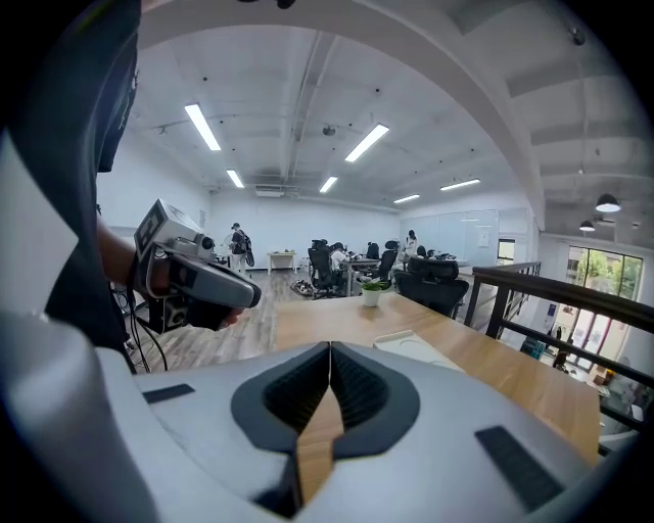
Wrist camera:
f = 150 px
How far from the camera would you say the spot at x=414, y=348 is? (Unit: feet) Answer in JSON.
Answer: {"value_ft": 1.2}
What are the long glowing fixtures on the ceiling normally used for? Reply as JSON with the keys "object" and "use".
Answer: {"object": "ceiling lights", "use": "lighting up the room"}
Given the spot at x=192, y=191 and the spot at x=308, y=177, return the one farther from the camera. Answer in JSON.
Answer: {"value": "spot at x=308, y=177"}
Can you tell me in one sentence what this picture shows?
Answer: A wide-angle view past a gripper's dark jaws shows a bright, white-walled office with a wooden table, a small potted plant, black office chairs and a few people.
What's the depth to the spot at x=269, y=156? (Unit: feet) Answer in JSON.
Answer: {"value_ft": 11.7}
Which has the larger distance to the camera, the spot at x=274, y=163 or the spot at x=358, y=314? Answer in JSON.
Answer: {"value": "spot at x=274, y=163"}
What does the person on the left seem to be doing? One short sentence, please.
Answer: They seem to be holding or operating a handheld gripper-like device.
